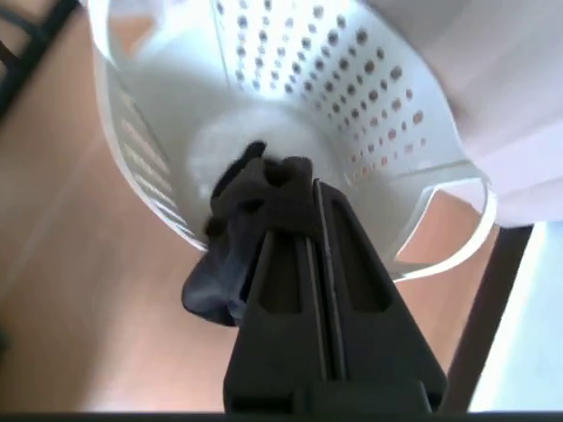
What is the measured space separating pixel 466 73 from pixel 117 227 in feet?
2.01

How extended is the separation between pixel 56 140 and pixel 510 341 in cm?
89.3

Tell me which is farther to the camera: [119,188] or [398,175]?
[119,188]

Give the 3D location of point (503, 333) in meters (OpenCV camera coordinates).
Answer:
(0.396, 0.218, 0.682)

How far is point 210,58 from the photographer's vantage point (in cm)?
58.7

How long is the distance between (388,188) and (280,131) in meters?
0.26

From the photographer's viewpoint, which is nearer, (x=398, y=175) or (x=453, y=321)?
(x=398, y=175)

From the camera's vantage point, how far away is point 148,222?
2.348ft

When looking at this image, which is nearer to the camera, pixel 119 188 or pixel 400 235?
pixel 400 235

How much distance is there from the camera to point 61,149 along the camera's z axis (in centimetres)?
71.6

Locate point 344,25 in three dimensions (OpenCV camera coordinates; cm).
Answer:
(8.8, -26.0, 53.7)

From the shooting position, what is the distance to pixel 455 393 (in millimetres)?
707

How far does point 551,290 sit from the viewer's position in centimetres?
63.8

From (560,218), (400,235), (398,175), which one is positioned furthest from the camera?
(560,218)

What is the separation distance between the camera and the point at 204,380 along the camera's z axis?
0.68 metres

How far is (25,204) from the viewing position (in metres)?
0.69

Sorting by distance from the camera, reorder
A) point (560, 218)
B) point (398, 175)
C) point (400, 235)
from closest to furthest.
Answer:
point (400, 235)
point (398, 175)
point (560, 218)

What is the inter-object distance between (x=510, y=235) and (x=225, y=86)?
2.087 ft

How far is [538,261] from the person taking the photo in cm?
69.4

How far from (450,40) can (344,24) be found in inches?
5.93

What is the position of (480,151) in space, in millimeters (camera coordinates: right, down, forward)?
(315, -94, 608)

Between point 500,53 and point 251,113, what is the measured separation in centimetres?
44.6

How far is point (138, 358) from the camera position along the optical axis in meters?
0.67
